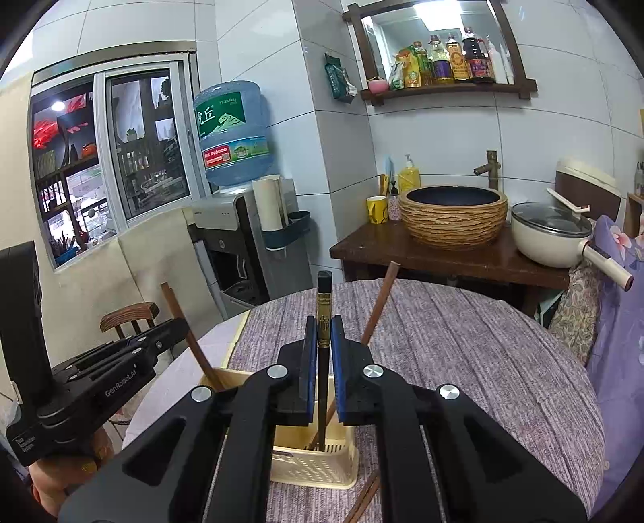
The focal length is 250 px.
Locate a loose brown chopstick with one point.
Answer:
[362,503]

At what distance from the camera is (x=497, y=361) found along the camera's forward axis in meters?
0.299

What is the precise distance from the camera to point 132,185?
0.748 meters

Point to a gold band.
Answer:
(323, 309)

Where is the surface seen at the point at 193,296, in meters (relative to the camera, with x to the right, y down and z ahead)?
(-0.555, 0.158, 0.958)

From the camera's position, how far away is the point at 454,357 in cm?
33.9

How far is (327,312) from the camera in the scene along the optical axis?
4.71 inches

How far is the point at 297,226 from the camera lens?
2.708 feet

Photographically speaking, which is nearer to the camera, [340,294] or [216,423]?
[216,423]

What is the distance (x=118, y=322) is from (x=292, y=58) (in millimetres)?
1103

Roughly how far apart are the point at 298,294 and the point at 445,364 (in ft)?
1.244

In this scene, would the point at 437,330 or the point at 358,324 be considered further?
the point at 358,324

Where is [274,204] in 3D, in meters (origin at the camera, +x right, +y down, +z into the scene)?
(-0.147, -0.168, 0.738)

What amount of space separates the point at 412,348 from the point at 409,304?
0.420 ft

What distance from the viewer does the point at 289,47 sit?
0.638 m

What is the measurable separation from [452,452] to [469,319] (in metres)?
0.442

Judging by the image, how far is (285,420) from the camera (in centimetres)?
6.7

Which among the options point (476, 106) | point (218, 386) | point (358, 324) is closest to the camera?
point (218, 386)

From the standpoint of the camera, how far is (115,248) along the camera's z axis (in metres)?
0.670
